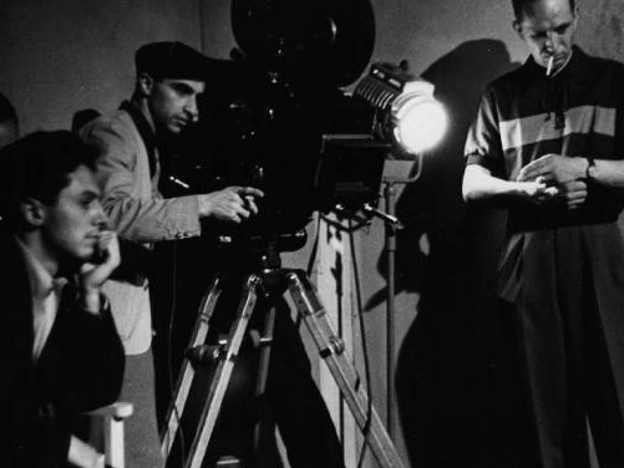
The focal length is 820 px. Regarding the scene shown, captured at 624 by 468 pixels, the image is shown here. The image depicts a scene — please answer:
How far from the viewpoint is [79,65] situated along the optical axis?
1896mm

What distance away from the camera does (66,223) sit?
5.72ft

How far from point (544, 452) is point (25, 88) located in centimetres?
154

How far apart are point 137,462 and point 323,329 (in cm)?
55

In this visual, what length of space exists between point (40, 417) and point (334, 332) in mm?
685

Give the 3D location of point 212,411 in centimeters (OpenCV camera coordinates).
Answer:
(-23, 40, 184)

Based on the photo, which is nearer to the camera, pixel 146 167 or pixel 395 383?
pixel 146 167

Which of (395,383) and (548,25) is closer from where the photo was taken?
(548,25)

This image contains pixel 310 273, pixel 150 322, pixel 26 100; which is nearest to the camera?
pixel 26 100

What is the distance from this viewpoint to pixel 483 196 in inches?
88.2

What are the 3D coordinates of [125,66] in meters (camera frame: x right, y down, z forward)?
(-0.46, -0.42, 2.03)

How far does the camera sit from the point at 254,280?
196 cm

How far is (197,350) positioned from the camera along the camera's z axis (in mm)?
1945

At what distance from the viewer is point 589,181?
2.09m

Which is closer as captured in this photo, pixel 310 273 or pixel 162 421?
pixel 162 421

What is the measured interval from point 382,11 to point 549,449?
1.43 m

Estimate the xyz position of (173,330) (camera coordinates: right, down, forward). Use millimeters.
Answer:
(-381, 266, 2245)

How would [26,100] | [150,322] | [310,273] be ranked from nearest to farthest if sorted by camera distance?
[26,100] → [150,322] → [310,273]

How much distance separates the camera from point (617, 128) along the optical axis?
2.16 m

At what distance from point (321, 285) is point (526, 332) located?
663 millimetres

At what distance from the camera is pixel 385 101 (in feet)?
6.23

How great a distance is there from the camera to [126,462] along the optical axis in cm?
193

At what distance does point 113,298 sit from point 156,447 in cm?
40
